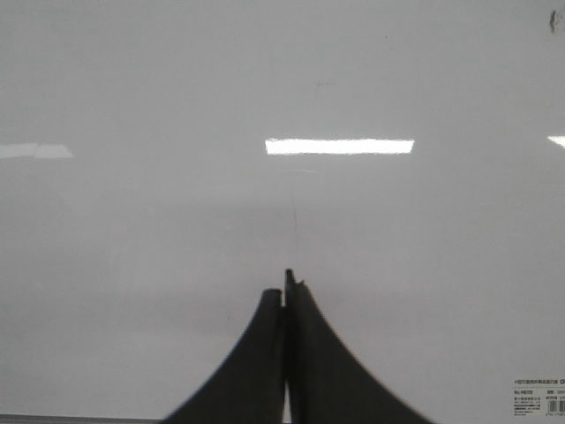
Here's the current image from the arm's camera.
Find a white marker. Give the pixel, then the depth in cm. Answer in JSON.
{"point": null, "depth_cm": null}
